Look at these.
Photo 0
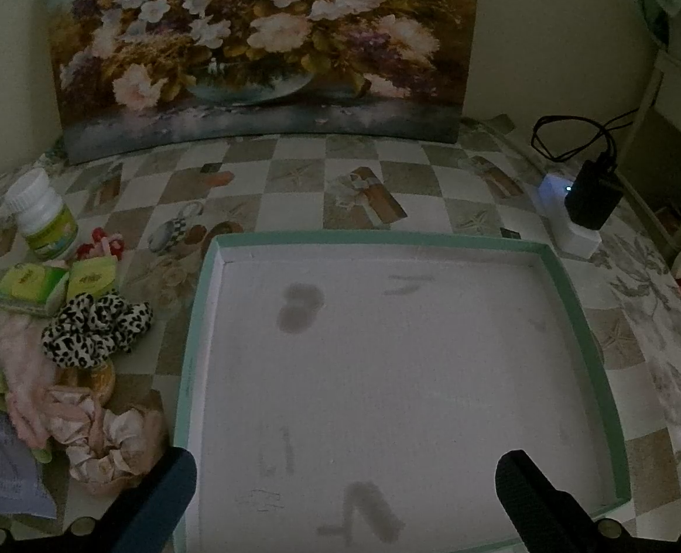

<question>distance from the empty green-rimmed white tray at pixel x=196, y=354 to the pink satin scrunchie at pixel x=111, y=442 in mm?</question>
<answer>Around 84 millimetres.</answer>
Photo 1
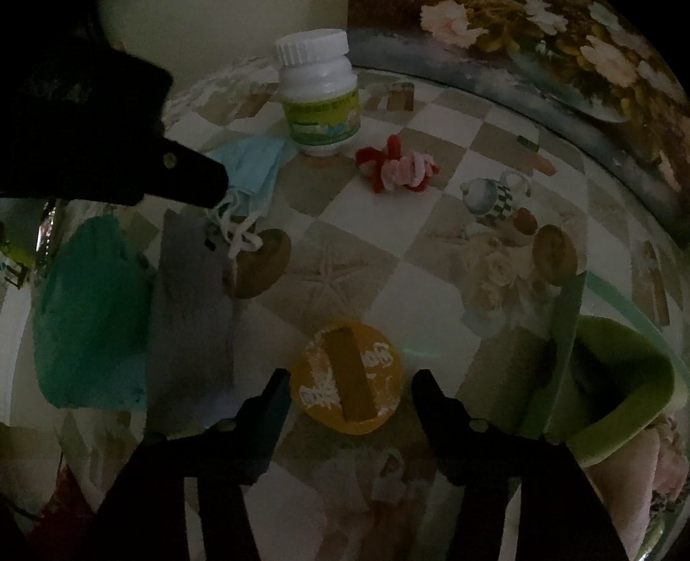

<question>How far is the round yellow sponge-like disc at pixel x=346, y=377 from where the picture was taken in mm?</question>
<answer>Around 114 millimetres.</answer>
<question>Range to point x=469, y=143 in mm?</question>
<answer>Around 189 millimetres.</answer>
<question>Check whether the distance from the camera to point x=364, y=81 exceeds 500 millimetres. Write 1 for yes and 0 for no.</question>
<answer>0</answer>
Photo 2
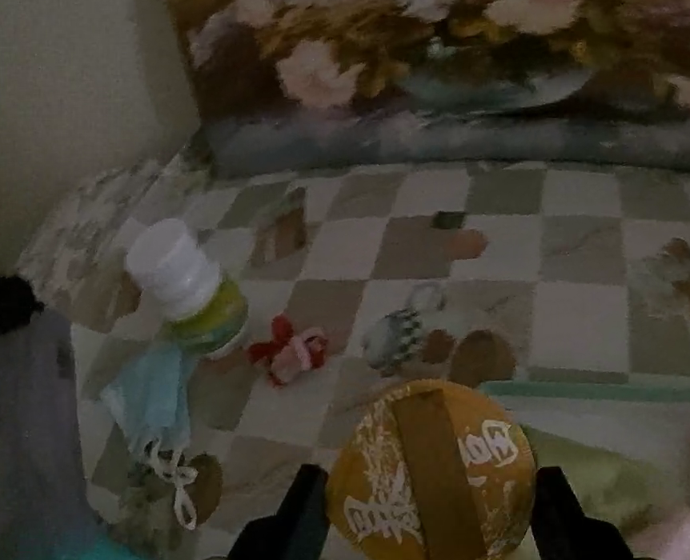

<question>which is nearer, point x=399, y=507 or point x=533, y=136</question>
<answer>Point x=399, y=507.</answer>
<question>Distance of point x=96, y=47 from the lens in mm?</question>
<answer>Around 580 millimetres.</answer>
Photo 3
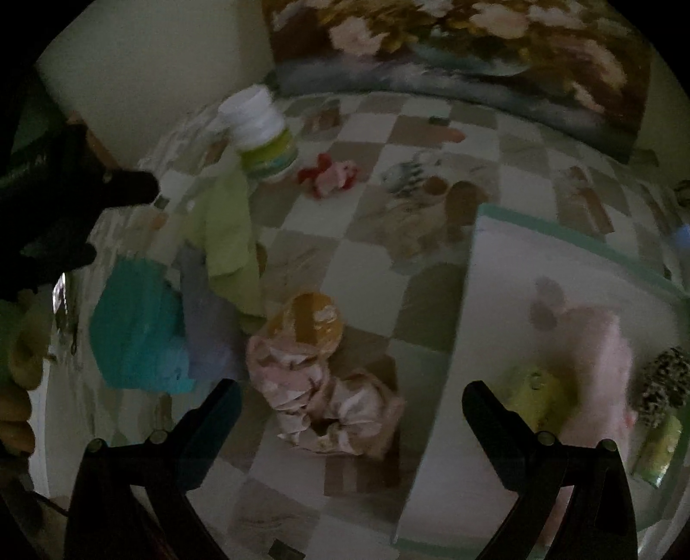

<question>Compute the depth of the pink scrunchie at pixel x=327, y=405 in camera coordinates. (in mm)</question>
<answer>Around 148 millimetres.</answer>
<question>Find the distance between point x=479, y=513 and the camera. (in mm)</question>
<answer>Around 119 millimetres.</answer>
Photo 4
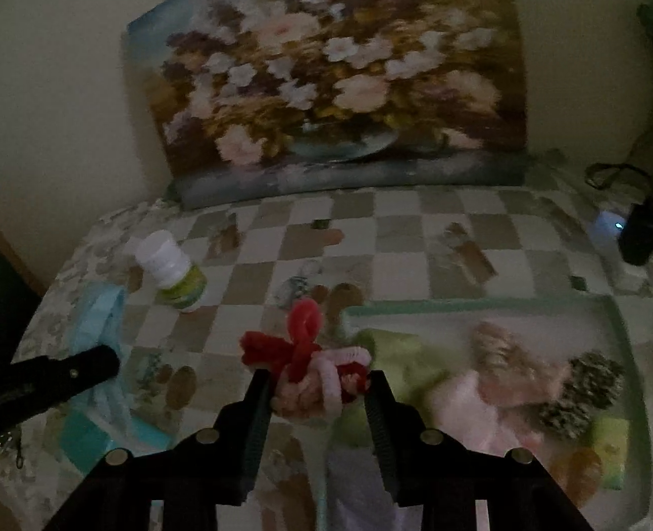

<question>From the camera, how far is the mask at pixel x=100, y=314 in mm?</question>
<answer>Around 135 millimetres.</answer>
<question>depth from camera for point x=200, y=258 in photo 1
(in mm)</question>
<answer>Around 118 millimetres.</answer>
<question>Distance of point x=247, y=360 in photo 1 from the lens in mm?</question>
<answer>Around 138 millimetres.</answer>
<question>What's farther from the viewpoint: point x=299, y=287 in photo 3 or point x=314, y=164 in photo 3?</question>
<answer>Point x=314, y=164 in photo 3.</answer>
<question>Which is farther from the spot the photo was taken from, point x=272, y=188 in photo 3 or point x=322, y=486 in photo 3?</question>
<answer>Point x=272, y=188 in photo 3.</answer>
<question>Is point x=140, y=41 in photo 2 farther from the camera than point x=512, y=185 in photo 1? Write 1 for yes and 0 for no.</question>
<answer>1</answer>
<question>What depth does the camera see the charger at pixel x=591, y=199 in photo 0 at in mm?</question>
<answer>Around 308 millimetres.</answer>
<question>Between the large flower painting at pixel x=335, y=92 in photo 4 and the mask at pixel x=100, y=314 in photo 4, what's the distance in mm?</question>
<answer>Around 400 millimetres.</answer>
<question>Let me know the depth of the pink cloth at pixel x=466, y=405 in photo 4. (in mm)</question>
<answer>Around 190 millimetres.</answer>
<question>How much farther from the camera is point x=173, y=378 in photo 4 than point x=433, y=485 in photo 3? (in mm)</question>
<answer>174 millimetres.</answer>
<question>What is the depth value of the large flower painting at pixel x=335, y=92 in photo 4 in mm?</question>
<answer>Around 395 millimetres.</answer>
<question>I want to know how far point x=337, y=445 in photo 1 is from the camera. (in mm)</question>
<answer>Around 119 millimetres.</answer>
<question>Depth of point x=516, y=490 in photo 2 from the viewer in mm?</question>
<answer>Around 102 millimetres.</answer>
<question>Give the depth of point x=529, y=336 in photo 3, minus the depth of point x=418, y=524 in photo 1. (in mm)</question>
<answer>55 millimetres.</answer>
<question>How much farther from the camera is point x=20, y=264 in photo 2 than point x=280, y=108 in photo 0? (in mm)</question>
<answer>205 millimetres.</answer>
